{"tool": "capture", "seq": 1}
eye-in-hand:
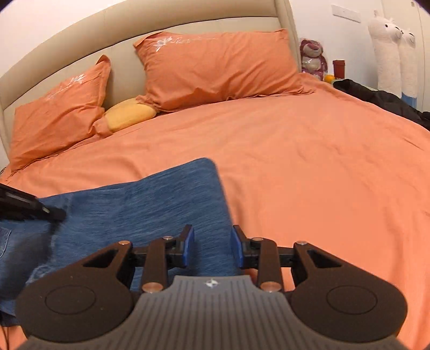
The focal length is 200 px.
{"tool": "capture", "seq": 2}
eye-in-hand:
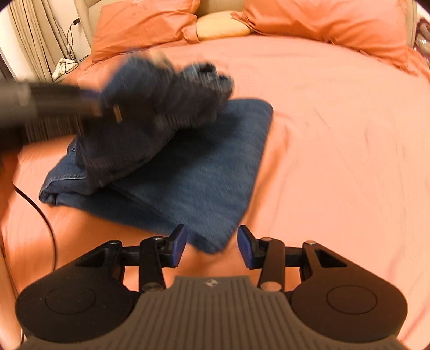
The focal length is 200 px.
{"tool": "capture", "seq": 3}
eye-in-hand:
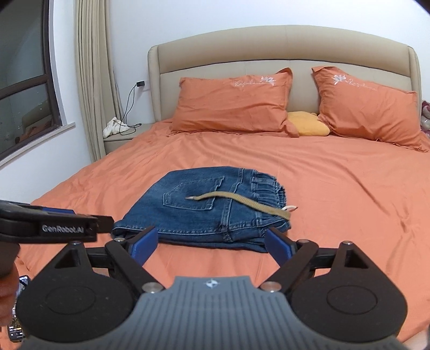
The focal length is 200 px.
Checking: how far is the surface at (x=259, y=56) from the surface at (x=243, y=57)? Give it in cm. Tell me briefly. 10.6 centimetres
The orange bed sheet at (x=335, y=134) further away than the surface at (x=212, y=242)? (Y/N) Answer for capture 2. Y
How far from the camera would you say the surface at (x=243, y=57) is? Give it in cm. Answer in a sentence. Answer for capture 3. The camera is 112.1 centimetres from the surface at (x=243, y=57).
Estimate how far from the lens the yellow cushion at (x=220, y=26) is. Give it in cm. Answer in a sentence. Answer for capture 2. It's 56.1 centimetres away.
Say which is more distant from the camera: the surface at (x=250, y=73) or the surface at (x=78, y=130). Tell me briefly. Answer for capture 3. the surface at (x=78, y=130)
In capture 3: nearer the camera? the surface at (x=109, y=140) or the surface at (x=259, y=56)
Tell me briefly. The surface at (x=259, y=56), I think.
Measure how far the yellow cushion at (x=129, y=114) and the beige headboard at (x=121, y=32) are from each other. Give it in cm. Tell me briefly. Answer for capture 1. Approximately 54.2 centimetres.
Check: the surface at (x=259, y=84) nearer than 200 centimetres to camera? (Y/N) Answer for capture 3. Y
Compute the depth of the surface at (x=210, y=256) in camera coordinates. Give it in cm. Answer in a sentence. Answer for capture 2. It's about 19.3 centimetres away.
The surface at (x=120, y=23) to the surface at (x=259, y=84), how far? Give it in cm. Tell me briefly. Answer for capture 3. roughly 153.7 centimetres
